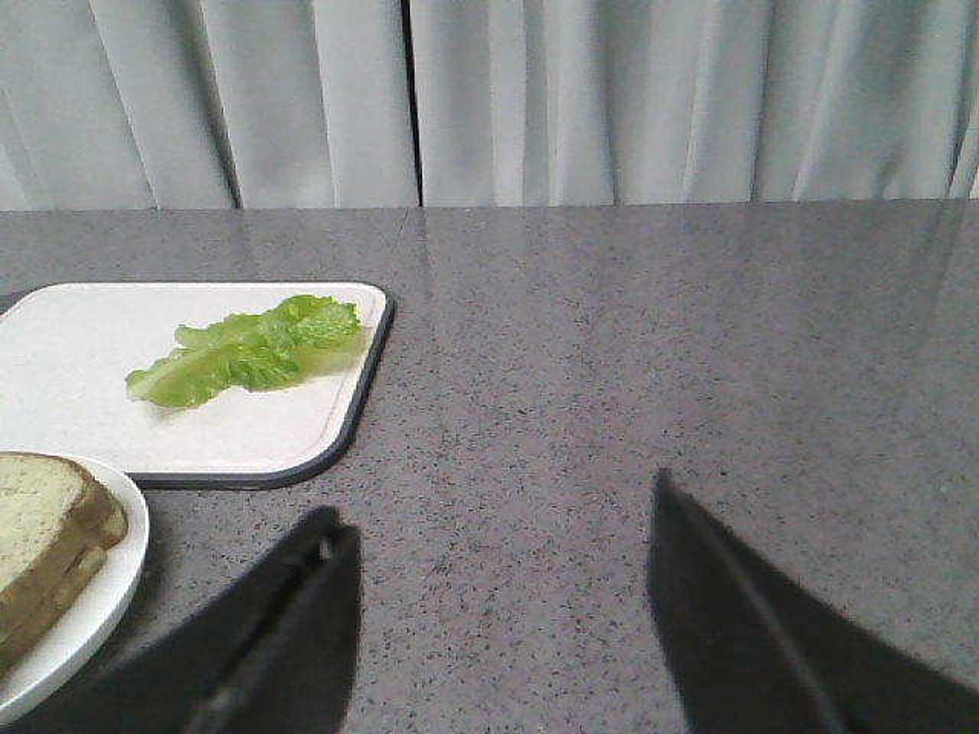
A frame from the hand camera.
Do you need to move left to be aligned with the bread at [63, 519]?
Yes.
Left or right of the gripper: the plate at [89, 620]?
Left.
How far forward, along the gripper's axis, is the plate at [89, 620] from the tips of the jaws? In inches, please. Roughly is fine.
7in.
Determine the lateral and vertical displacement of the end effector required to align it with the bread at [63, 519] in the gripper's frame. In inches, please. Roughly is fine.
Left by 8in, down by 5in.
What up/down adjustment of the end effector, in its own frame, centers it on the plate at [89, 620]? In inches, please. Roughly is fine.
Down by 6in.
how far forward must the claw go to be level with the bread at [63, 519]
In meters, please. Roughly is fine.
0.21m.
